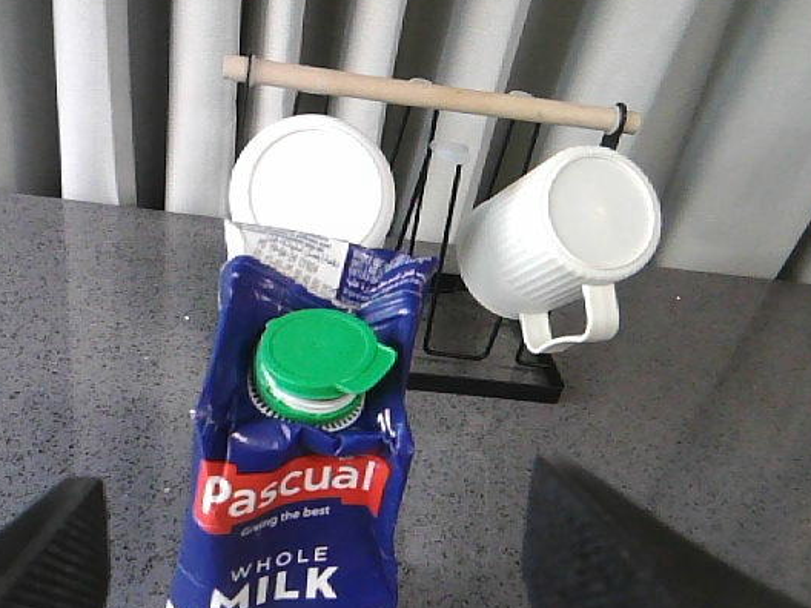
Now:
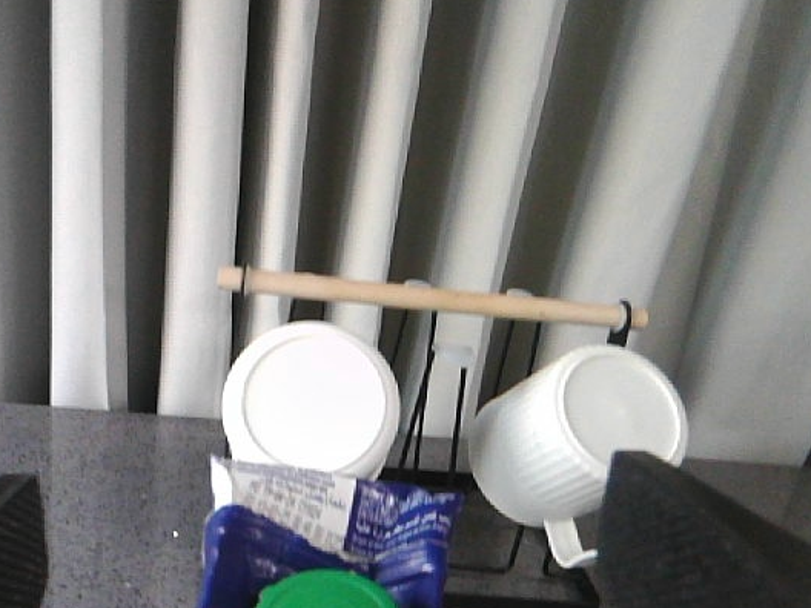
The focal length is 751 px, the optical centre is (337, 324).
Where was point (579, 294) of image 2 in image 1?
[580, 98]
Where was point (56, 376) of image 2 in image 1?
[66, 170]
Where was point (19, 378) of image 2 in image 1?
[30, 173]
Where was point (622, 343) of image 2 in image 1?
[614, 146]
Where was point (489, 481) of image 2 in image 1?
[473, 276]
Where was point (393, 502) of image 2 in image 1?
[380, 264]
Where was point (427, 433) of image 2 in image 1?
[422, 236]
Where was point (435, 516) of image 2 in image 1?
[413, 273]
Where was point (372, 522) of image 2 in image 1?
[360, 279]
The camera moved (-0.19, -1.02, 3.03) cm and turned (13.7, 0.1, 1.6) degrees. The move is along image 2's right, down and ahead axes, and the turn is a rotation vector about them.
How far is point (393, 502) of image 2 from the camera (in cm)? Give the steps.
Same point in image 1: (380, 264)
Lens distortion: small
With the camera's turn undone = (380, 264) rotated by (-13.7, -0.1, -1.6) degrees = (380, 444)
Shift in y = 444 - 502 = -58 px
Pixels from centre = 444 - 324 = 120 px
Depth = (focal length * move down - pixels from centre * move ahead) / shift = (751 * (-1.02) - 120 * 3.03) / (-58) = (-766.02 - 363.6) / (-58) = -1129.62 / (-58) = 19.5 cm
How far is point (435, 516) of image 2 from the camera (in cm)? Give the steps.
Same point in image 1: (413, 273)
Lens distortion: small
With the camera's turn undone = (413, 273) rotated by (-13.7, -0.1, -1.6) degrees = (414, 452)
Shift in y = 452 - 516 = -64 px
Pixels from centre = 452 - 324 = 128 px
Depth = (focal length * move down - pixels from centre * move ahead) / shift = (751 * (-1.02) - 128 * 3.03) / (-64) = (-766.02 - 387.84) / (-64) = -1153.86 / (-64) = 18.0 cm
